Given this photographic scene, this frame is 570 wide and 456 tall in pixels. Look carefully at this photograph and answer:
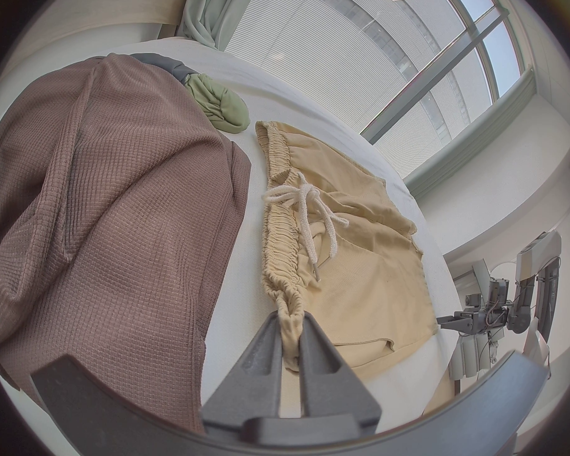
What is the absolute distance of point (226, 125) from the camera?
0.20 m

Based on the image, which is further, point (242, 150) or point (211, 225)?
point (242, 150)

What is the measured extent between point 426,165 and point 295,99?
1637 millimetres

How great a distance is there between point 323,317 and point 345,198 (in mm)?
152

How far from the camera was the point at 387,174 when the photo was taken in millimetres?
765

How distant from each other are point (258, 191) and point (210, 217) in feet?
0.24

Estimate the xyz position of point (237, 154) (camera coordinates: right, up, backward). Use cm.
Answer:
(-5.6, 8.5, -17.4)

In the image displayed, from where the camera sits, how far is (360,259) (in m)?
0.20

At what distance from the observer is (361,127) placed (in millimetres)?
1200

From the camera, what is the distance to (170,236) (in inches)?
3.59

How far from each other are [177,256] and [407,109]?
5.467 ft

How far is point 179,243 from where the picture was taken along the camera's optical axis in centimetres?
9.5

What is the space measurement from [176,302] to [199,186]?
8.7cm

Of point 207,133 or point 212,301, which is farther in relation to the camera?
point 207,133

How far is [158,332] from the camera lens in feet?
0.20

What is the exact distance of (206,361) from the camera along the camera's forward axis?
0.08 m

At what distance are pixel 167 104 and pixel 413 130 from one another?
1.77m

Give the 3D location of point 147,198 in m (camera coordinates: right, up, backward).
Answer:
(-0.089, 0.019, -0.085)

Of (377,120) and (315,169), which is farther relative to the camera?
(377,120)

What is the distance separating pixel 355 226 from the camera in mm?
205

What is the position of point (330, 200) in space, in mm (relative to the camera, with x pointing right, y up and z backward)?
(56, 34, -194)

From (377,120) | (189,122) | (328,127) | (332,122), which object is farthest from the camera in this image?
(377,120)

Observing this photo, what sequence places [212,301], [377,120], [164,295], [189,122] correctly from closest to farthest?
[164,295], [212,301], [189,122], [377,120]
